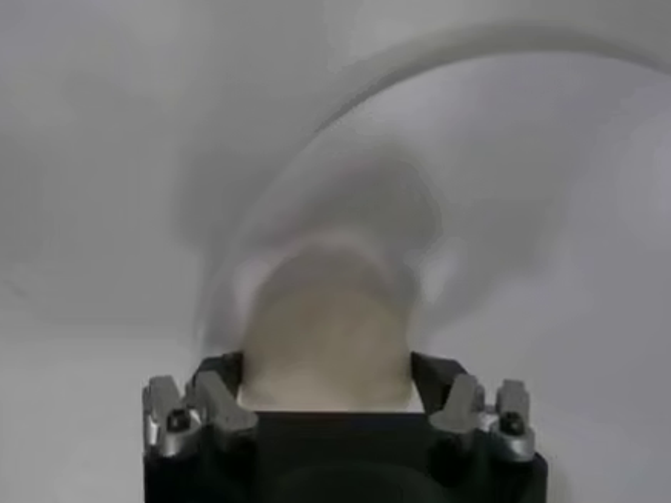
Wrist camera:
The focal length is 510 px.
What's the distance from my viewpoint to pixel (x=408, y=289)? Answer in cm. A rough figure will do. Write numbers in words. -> twenty-five centimetres
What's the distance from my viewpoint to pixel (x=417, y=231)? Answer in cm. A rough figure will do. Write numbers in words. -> twenty-five centimetres
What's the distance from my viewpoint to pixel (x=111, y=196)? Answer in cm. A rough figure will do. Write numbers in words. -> twenty-five centimetres
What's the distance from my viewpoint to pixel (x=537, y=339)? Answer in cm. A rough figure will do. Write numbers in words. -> twenty-six centimetres
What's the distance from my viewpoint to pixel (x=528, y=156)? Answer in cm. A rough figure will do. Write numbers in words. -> twenty-five centimetres
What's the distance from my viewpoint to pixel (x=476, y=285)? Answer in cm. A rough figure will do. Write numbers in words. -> twenty-five centimetres
